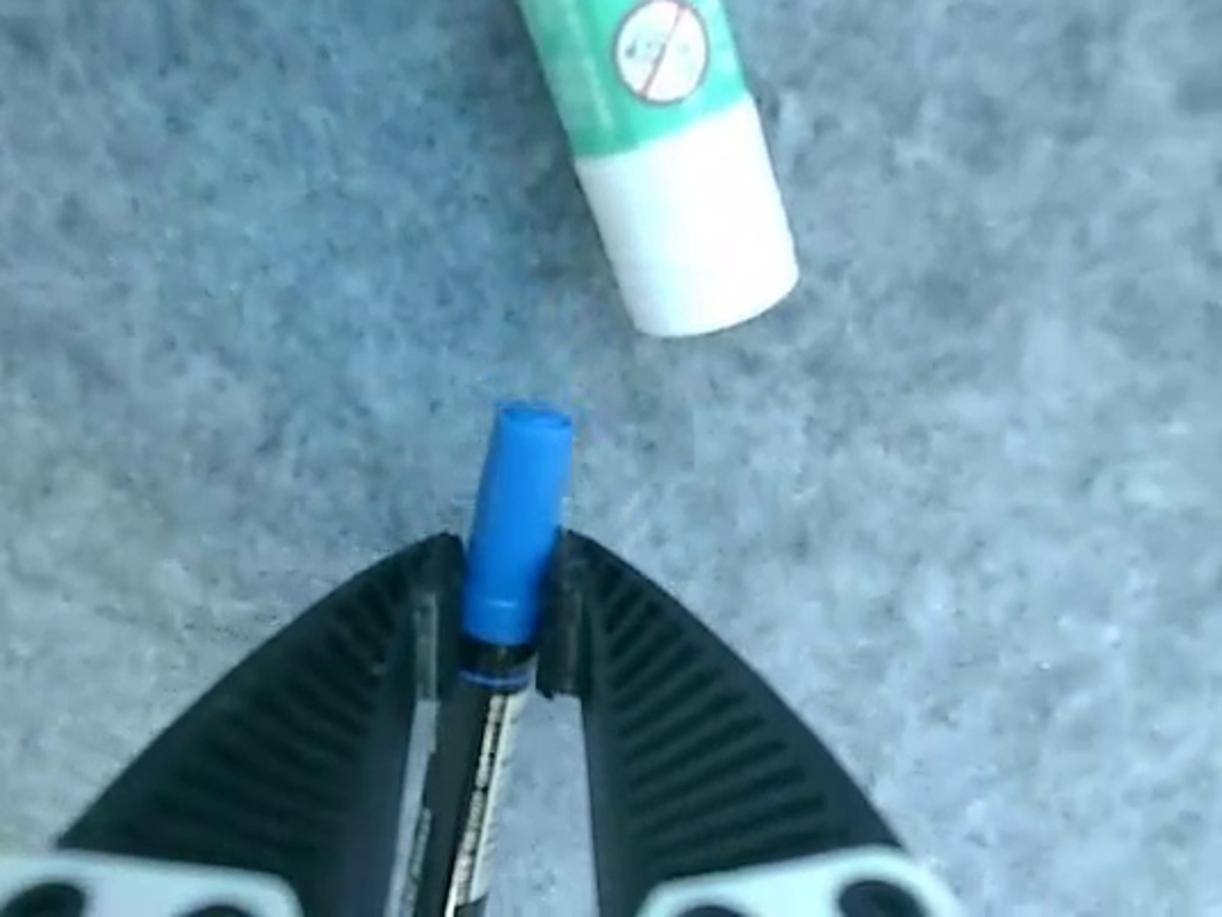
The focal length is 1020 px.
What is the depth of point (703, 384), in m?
0.132
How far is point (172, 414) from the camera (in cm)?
13.6
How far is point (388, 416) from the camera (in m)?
0.135
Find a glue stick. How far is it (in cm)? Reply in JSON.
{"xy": [639, 71], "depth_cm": 10.1}
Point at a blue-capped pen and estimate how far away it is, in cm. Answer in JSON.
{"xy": [514, 496], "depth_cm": 11.8}
